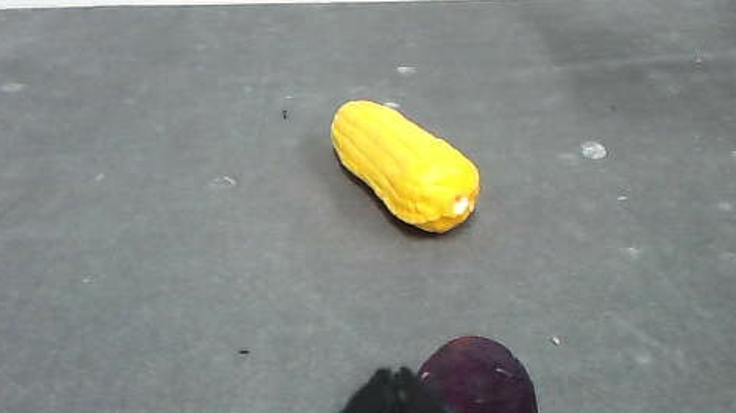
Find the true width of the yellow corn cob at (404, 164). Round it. Approximately 5 cm.
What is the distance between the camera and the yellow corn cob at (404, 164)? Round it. Maybe 36 cm.
